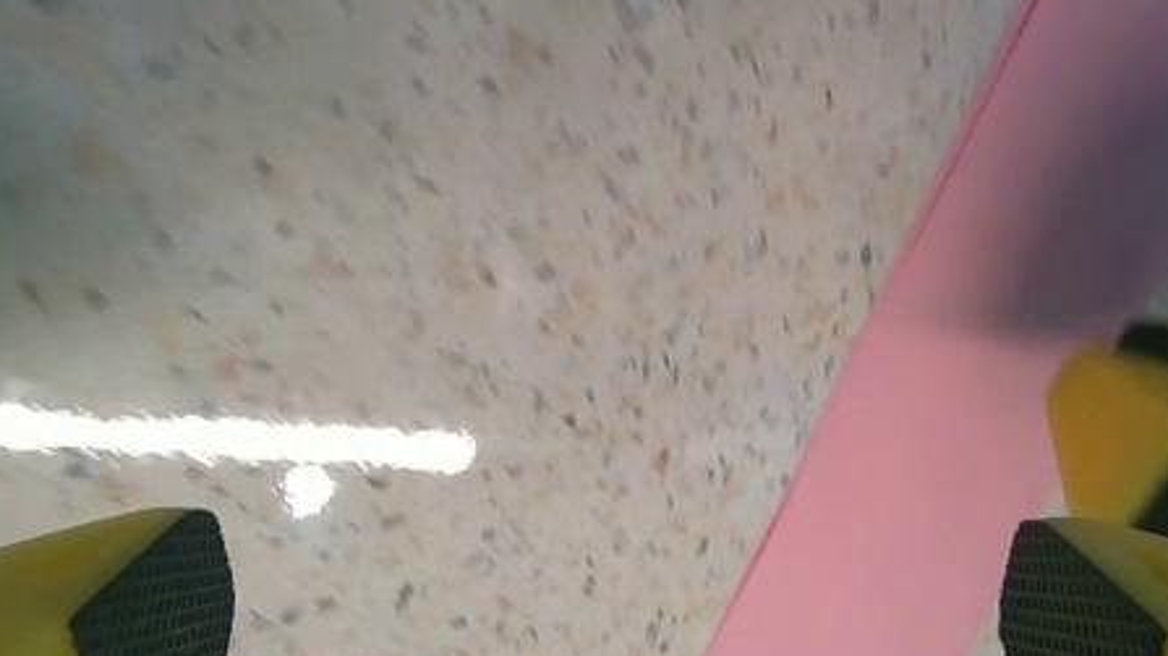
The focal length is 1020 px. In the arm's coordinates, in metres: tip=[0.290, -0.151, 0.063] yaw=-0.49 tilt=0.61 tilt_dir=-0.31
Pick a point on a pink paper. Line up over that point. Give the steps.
Pink paper: pixel (1137, 56)
Going straight down, the gripper lands at: (387, 323)
Gap right in the image ≈ 0.166 m
Gap up in the image ≈ 0.015 m
Image right, in the arm's axes = (cos(yaw), sin(yaw)) = (cos(-0.49), sin(-0.49)) = (0.882, -0.471)
Image up, in the arm's axes = (-sin(yaw), cos(yaw)) = (0.471, 0.882)
Move = gap right × image right + gap up × image up = 0.166 × (0.882, -0.471) + 0.015 × (0.471, 0.882) = (0.153, -0.065) m
New position = tip + move = (0.290, -0.151) + (0.153, -0.065) = (0.443, -0.216) m
Length of the move = √(0.153² + (-0.065)²) = 0.166 m
Lined up before the move (within 0.02 m)? 0.166 ≥ 0.02, so no
